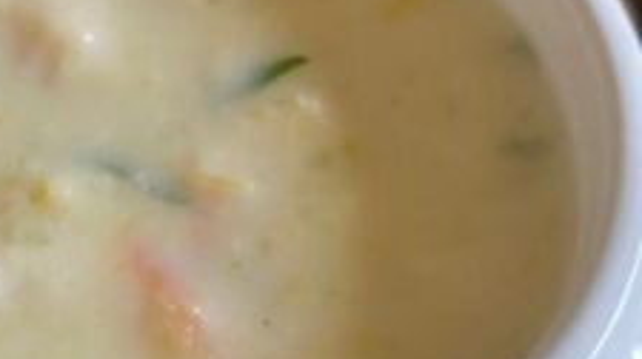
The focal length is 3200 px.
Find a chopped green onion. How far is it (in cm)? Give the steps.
Position in the image: (141, 178)
Edges: (84, 158), (189, 198)
Span in pixels = sqrt((189 - 84)^2 + (198 - 158)^2) = 112 px
True span: about 1.4 cm
Distance = focal length * true span / span in pixels = 3200 * 1.4 / 112 = 40.0 cm
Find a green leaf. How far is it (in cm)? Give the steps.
Position in the image: (266, 75)
Edges: (226, 95), (303, 55)
Span in pixels = sqrt((303 - 226)^2 + (95 - 55)^2) = 87 px
True span: about 1.1 cm
Distance = focal length * true span / span in pixels = 3200 * 1.1 / 87 = 40.5 cm
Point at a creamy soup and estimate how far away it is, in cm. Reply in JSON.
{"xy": [109, 203], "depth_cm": 38.7}
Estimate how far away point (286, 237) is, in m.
0.385
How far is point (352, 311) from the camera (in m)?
0.377
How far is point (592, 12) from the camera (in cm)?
39.0
